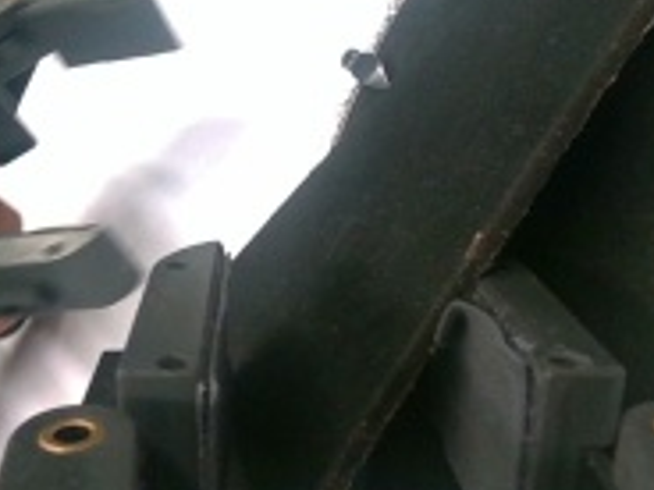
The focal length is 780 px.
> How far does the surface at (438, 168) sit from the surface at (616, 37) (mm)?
Around 25 mm.
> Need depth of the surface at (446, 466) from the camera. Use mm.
Around 96 mm.
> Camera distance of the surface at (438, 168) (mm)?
Around 101 mm.
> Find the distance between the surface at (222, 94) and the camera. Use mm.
Around 241 mm.
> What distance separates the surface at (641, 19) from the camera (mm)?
Around 93 mm.
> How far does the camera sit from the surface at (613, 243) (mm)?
Around 97 mm.
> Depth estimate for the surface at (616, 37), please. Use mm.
Around 93 mm.
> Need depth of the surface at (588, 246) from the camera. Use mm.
Around 99 mm.
